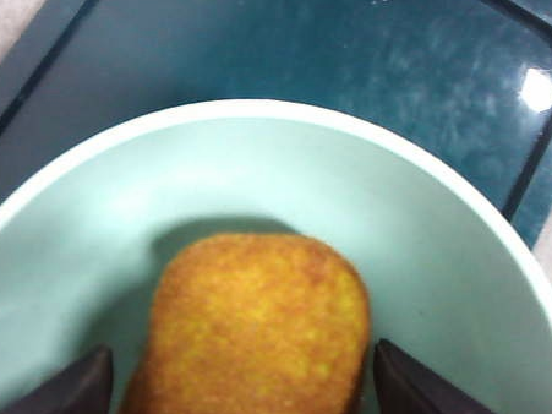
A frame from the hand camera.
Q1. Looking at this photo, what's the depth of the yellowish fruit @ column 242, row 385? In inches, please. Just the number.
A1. 4.4

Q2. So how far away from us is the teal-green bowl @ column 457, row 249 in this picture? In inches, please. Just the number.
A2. 4.8

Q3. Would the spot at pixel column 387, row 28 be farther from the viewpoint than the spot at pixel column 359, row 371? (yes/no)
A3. Yes

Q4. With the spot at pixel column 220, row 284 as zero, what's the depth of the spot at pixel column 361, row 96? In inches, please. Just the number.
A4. 2.4

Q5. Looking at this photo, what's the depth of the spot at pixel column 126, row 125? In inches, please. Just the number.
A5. 4.2

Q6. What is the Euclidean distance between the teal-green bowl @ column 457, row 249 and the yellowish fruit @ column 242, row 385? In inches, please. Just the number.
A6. 2.1

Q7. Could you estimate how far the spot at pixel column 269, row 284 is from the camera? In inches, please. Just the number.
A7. 4.6

